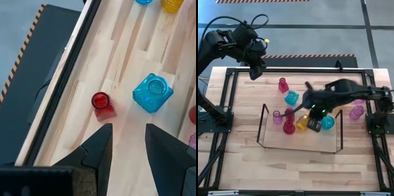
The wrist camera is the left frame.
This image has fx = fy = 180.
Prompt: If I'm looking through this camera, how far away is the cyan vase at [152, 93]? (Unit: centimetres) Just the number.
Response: 35.6

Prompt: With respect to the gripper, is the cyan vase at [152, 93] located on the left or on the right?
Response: right

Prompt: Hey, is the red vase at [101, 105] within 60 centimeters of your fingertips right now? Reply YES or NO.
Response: YES

